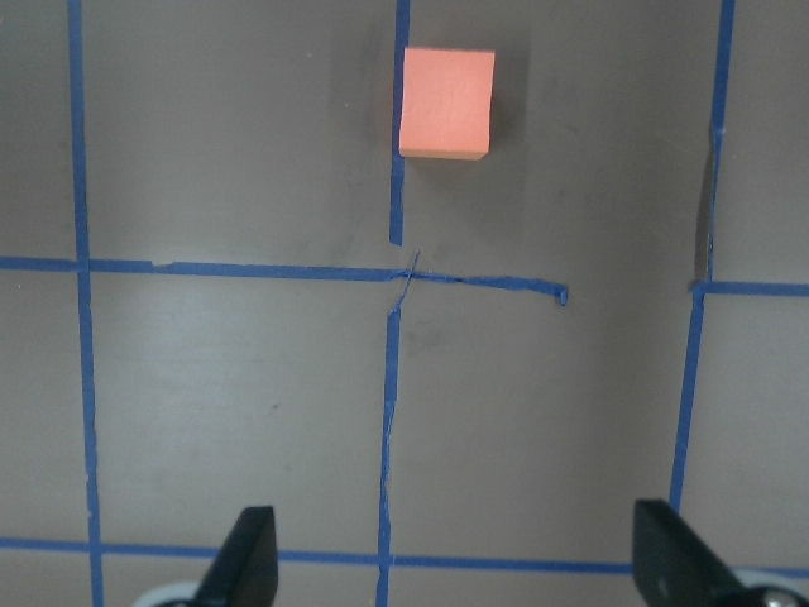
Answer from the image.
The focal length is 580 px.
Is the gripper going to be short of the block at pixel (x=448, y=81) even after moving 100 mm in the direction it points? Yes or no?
Yes
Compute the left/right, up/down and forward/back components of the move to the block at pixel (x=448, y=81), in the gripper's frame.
14 mm right; 182 mm up; 238 mm forward
